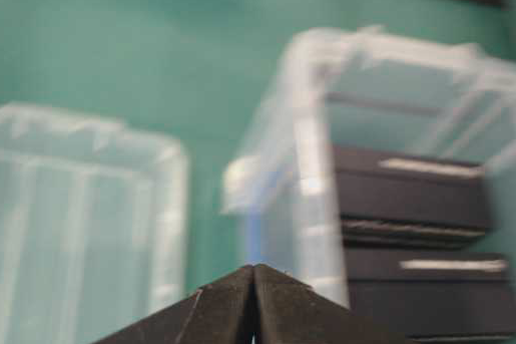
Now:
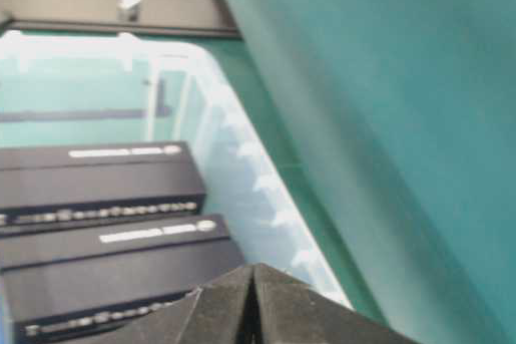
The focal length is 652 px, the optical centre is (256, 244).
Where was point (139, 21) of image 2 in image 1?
out of view
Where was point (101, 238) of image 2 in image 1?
[402, 261]
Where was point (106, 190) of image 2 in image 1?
[409, 207]
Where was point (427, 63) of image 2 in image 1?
out of view
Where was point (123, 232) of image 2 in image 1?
[421, 258]
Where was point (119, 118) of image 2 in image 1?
[417, 118]
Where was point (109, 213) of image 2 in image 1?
[406, 231]
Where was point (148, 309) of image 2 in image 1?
[431, 341]
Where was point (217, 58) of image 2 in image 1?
[475, 25]
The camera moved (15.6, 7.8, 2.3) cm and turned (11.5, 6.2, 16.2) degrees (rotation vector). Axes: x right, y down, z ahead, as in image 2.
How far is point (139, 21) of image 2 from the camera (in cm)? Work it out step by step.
In image 1: out of view, so can't triangulate
Depth by eye ≈ 79.0 cm
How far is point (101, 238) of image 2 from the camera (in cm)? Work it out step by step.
In image 1: (402, 261)
Lens distortion: small
With the camera's turn undone = (402, 261) rotated by (-11.5, -6.2, -16.2) degrees = (350, 359)
Parallax in x = 350 - 101 = 249 px
Pixels from centre = 350 - 256 = 94 px
Depth = (focal length × move right - pixels from centre × move ahead) / parallax = (652 × 15.6 - 94 × 2.3) / 249 = (10171.2 - 216.2) / 249 = 9955 / 249 = 40.0 cm
